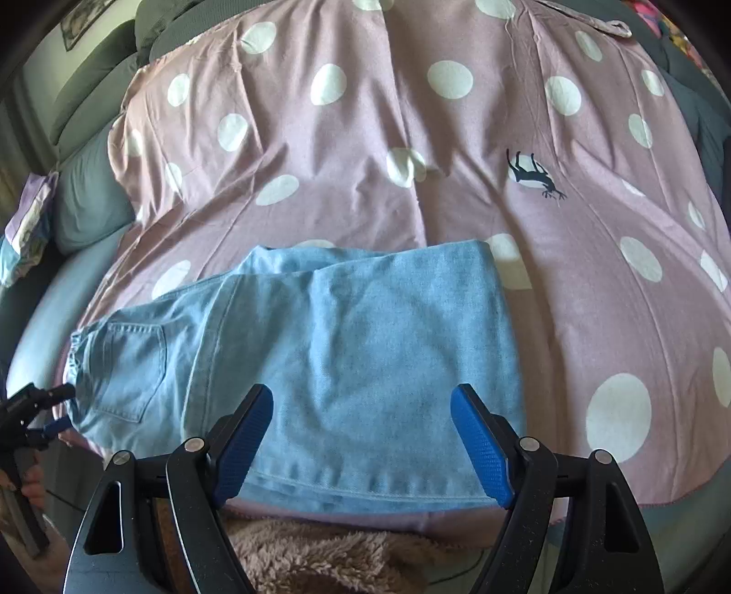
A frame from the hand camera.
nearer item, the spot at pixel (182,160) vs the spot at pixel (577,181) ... The spot at pixel (577,181).
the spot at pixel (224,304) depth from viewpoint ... 7.8 in.
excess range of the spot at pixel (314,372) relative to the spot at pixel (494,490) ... 4.6 in.
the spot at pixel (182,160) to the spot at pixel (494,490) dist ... 25.8 in.
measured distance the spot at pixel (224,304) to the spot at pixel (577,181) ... 18.3 in.
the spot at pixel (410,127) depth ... 12.3 in.
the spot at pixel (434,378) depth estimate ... 7.0 in.
